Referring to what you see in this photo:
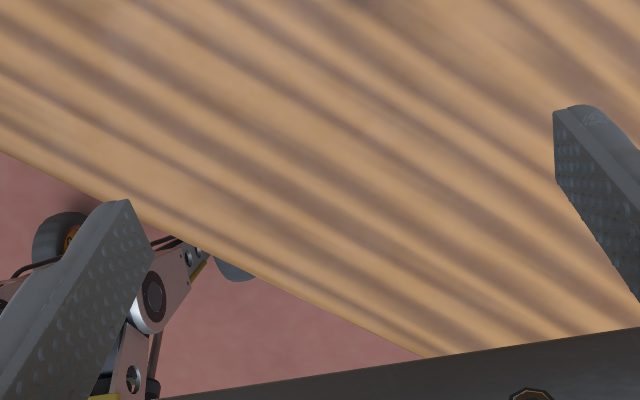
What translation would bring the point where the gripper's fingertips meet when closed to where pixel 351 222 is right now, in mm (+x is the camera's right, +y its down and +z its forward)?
(13, 16, 170)

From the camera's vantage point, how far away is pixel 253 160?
1.000 feet

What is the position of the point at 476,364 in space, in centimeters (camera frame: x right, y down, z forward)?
(1.7, 1.8, 6.2)

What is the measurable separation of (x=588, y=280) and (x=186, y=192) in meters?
0.238

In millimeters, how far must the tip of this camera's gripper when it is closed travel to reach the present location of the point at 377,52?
140

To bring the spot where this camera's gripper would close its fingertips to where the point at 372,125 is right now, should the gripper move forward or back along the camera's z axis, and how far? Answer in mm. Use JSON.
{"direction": "forward", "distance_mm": 140}

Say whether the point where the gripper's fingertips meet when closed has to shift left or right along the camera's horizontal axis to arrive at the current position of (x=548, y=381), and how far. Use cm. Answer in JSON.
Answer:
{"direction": "right", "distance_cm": 1.9}

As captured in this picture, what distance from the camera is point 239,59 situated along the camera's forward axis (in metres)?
0.277

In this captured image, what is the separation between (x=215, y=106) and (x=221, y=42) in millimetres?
33

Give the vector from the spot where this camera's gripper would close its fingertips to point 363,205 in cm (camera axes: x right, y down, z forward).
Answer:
(1.9, 0.6, 16.4)

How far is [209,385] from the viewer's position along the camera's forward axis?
1.548 metres

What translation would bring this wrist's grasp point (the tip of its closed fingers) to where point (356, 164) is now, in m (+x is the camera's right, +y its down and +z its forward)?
(0.015, -0.016, 0.152)

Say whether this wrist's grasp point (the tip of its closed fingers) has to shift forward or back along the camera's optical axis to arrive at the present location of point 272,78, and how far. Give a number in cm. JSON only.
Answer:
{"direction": "forward", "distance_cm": 12.9}

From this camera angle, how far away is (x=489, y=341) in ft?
1.198

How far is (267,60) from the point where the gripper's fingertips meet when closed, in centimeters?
14.3

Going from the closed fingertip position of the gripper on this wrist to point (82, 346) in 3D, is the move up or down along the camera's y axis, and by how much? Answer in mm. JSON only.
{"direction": "down", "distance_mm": 34}

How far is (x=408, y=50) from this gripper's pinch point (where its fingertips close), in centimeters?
14.3

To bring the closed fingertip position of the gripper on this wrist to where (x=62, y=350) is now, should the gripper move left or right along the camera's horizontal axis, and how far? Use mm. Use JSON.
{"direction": "left", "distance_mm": 56}

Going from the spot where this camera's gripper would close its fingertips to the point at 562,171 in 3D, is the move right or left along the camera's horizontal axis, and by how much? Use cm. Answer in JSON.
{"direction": "right", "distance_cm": 5.5}

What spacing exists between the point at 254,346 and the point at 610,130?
1.421 metres
